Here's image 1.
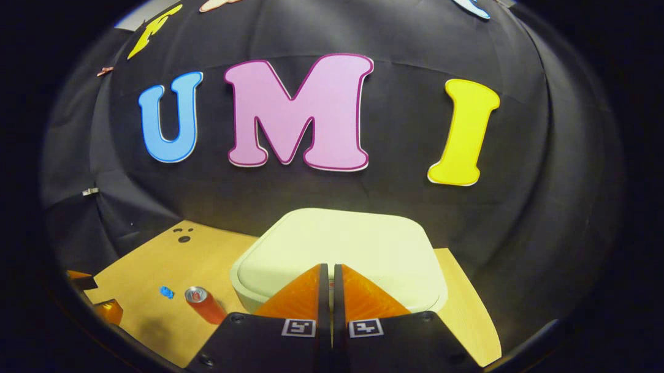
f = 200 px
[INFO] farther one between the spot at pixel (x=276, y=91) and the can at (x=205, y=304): the spot at pixel (x=276, y=91)
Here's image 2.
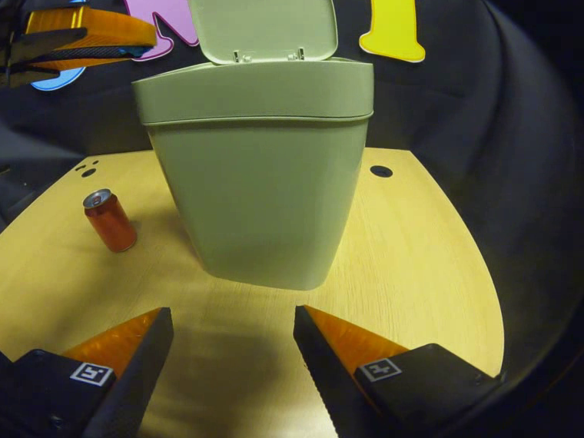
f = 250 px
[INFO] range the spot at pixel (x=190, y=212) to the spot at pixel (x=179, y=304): 6.0 in
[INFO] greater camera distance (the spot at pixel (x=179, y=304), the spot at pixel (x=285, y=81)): the spot at pixel (x=179, y=304)
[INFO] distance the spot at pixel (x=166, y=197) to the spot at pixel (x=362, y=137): 17.2 in
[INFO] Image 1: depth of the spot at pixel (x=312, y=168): 17.8 in
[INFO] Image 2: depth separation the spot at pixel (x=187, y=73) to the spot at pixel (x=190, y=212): 4.2 in
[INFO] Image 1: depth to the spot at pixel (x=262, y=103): 15.2 in
